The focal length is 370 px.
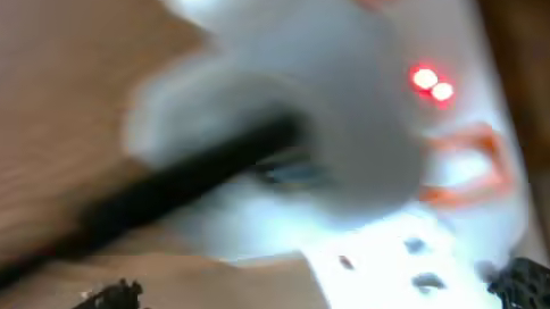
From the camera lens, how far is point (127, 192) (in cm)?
20.3

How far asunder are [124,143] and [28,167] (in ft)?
0.31

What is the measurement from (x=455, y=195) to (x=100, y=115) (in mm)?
169

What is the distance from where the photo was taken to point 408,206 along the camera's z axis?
100 mm

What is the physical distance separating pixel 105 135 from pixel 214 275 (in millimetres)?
91

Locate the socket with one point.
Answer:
[401, 181]

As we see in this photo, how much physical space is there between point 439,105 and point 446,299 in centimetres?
5.7

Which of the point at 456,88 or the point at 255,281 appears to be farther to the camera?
the point at 255,281

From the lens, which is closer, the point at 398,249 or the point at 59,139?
the point at 398,249

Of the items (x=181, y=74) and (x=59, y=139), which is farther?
(x=59, y=139)

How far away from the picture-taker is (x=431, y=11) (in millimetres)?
84

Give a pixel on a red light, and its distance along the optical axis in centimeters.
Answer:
(432, 83), 8.8 centimeters

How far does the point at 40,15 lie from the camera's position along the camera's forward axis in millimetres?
189

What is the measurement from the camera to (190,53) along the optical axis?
152mm

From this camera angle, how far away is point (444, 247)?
0.327ft

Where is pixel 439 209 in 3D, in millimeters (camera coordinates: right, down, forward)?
(45, 15, 98)

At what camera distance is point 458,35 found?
0.08 metres

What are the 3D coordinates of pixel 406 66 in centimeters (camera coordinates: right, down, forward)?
(3.2, -2.1, 8.8)

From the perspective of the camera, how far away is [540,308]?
0.07 metres
